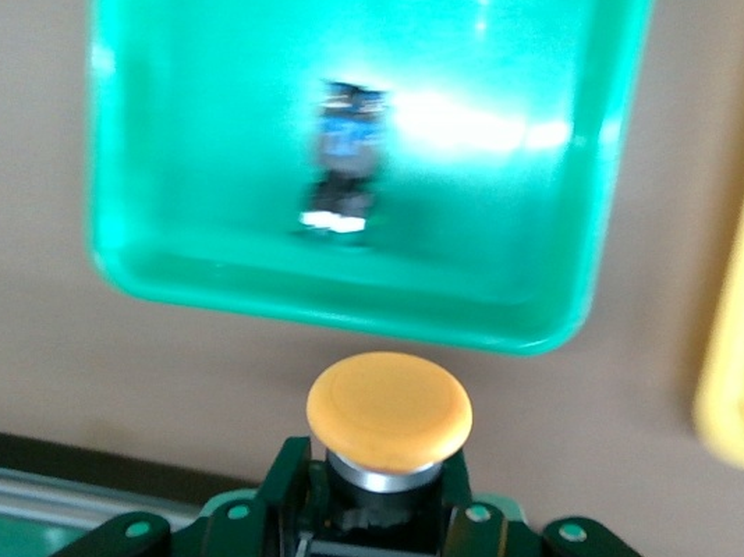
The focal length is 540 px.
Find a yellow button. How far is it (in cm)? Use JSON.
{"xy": [390, 412], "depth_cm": 13.6}
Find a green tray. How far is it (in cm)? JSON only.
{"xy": [499, 45], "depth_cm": 26.5}
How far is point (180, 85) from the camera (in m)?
0.277
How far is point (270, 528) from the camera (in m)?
0.120
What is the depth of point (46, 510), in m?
0.260
